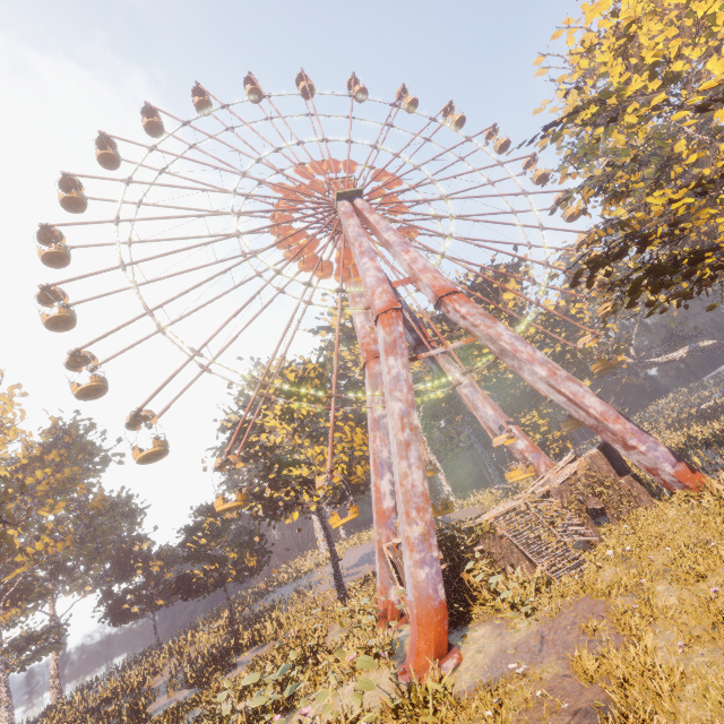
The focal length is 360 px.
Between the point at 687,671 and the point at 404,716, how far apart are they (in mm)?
6571

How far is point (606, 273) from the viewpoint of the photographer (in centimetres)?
1360

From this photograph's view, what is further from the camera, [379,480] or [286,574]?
[286,574]

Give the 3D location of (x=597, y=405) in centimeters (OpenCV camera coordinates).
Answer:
(1233, 228, 1892)

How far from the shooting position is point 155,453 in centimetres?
1912

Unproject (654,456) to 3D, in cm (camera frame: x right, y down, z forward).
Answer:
(1433, 463, 1773)

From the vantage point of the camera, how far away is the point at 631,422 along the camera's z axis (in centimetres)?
1864

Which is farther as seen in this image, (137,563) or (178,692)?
(137,563)

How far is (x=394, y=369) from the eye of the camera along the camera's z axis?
62.8 ft

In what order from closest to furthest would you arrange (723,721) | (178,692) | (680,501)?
(723,721) → (680,501) → (178,692)

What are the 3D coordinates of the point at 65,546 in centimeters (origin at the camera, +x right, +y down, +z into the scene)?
(-2702, 1683, 3294)

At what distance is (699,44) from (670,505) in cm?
1905

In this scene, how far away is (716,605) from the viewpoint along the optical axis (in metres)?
9.48

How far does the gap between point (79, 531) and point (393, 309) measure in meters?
39.6

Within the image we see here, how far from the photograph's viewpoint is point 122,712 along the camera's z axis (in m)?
22.9

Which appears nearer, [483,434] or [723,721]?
[723,721]

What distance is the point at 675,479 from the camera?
17359mm

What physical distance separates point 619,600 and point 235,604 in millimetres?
45168

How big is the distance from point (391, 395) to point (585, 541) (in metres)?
12.0

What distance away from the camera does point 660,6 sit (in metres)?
13.3

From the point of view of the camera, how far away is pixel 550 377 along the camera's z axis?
19828mm

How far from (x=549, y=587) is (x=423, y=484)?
615 centimetres

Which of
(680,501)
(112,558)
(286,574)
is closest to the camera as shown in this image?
(680,501)
